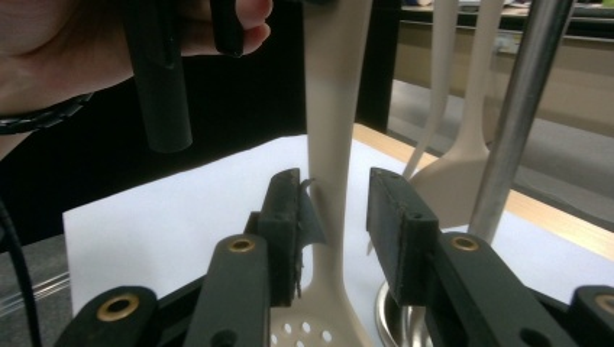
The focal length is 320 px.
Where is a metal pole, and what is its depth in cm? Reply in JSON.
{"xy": [522, 109], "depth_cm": 17.9}
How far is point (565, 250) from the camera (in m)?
0.365
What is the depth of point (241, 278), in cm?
6.0
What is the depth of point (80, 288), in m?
0.348
